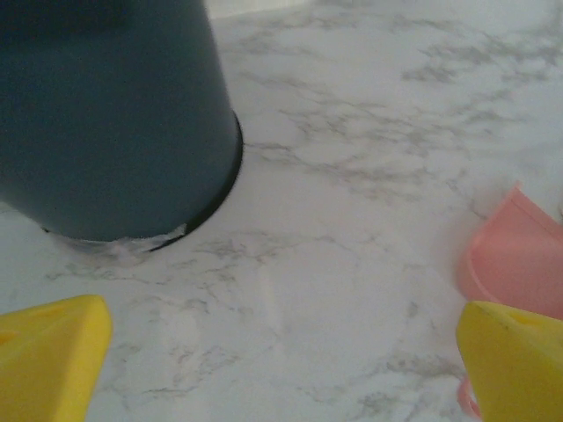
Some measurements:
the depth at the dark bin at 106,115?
~182 mm
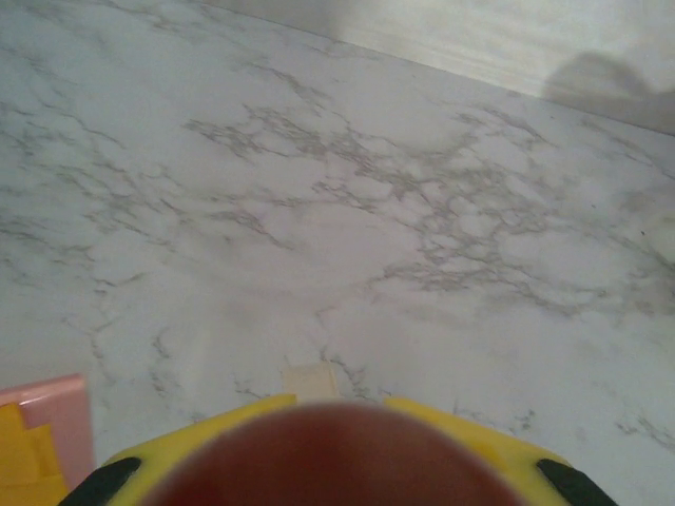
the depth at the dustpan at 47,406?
~218 mm
